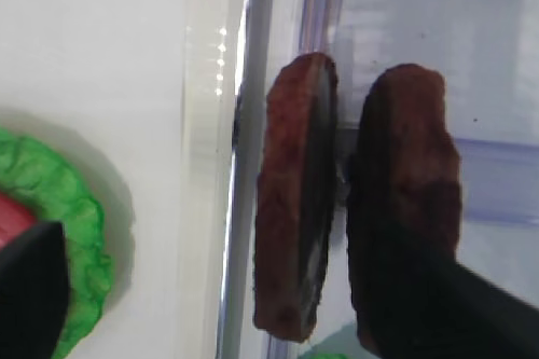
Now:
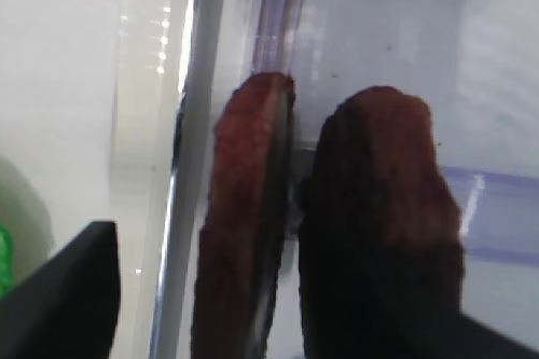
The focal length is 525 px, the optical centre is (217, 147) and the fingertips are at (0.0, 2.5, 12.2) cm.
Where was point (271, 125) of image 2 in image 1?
[312, 89]
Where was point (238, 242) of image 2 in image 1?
[288, 180]
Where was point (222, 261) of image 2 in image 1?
[275, 197]
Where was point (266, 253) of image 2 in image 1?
[314, 201]
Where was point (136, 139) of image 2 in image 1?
[201, 126]
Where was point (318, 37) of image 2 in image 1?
[358, 28]
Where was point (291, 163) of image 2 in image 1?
[337, 140]
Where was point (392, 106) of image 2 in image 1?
[412, 77]
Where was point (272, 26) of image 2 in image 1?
[315, 21]
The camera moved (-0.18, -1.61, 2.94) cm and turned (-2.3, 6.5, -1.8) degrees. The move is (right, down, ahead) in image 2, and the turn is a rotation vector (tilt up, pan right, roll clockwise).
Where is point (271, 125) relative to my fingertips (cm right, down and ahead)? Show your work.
In image 1: (312, 89)
Lens distortion: small
Corrected for the turn = (312, 89) rotated by (2.3, -6.5, 1.8) degrees = (254, 71)
Disparity in y = 71 - 125 = -54 px
Pixels from centre = 71 - 147 = -76 px
Depth = (focal length * move down - pixels from centre * move ahead) / disparity = (525 * (-1.61) - (-76) * 2.94) / (-54) = (-845.25 - (-223.44)) / (-54) = -621.81 / (-54) = 11.5 cm
Right of the camera = (x - centre x) * depth / focal length = (271 - 217) * 11.5 / 525 = 1.2 cm
Down from the camera = (y - centre y) * depth / focal length = (125 - 147) * 11.5 / 525 = -0.5 cm
Offset = (right, down, depth) - fingertips = (1.2, -0.5, 11.5) - (0.0, 2.5, 12.2) = (1.2, -3.0, -0.7) cm
Is that point where the fingertips would close? no
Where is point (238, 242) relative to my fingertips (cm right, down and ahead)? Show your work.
In image 1: (288, 180)
Lens distortion: small
Corrected for the turn = (288, 180) rotated by (2.3, -6.5, 1.8) degrees = (227, 160)
Disparity in y = 160 - 242 = -82 px
Pixels from centre = 160 - 147 = 13 px
Depth = (focal length * move down - pixels from centre * move ahead) / disparity = (525 * (-1.61) - 13 * 2.94) / (-82) = (-845.25 - 38.22) / (-82) = -883.47 / (-82) = 10.8 cm
Right of the camera = (x - centre x) * depth / focal length = (238 - 217) * 10.8 / 525 = 0.4 cm
Down from the camera = (y - centre y) * depth / focal length = (242 - 147) * 10.8 / 525 = 2.0 cm
Offset = (right, down, depth) - fingertips = (0.4, 2.0, 10.8) - (0.0, 2.5, 12.2) = (0.4, -0.5, -1.4) cm
Is that point where the fingertips would close? maybe
